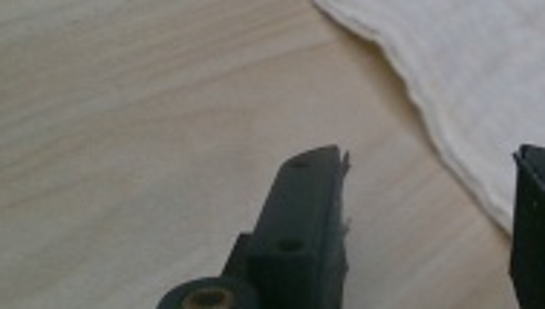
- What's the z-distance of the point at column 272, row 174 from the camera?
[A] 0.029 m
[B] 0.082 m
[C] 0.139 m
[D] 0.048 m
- [C] 0.139 m
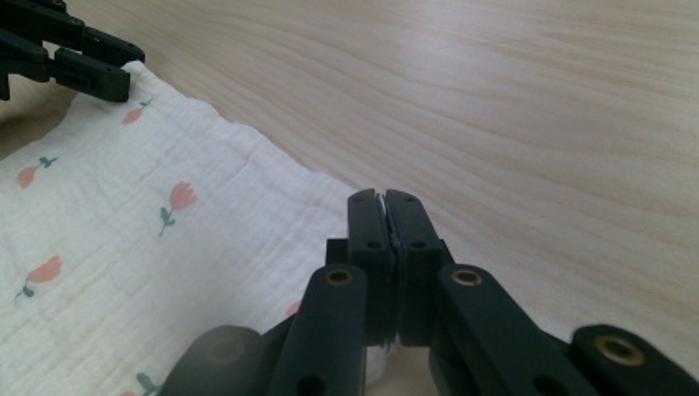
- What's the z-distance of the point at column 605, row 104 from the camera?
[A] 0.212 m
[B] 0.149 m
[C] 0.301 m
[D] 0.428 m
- [B] 0.149 m
